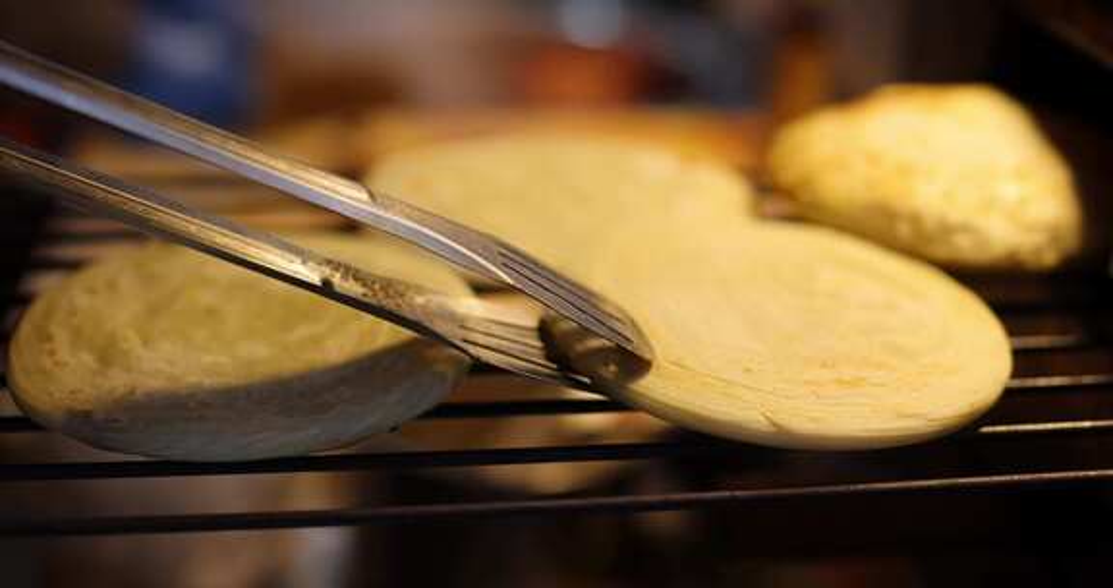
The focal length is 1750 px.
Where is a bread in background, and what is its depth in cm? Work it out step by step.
Location: (934, 175)
Endpoints: (771, 144), (1081, 213)
Size in pixels = sqrt((1081 - 771)^2 + (213 - 144)^2) = 318 px
Physical size: about 10.3 cm
Depth = focal length * physical size / size in pixels = 1750 * 10.3 / 318 = 56.7 cm
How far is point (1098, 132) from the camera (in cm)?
59.0
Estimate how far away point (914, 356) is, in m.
0.502
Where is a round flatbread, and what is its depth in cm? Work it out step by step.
Location: (223, 356)
Endpoints: (10, 360), (462, 356)
Size in pixels = sqrt((462 - 10)^2 + (360 - 356)^2) = 452 px
Physical size: about 12.8 cm
Depth = focal length * physical size / size in pixels = 1750 * 12.8 / 452 = 49.6 cm
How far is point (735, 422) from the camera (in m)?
0.465
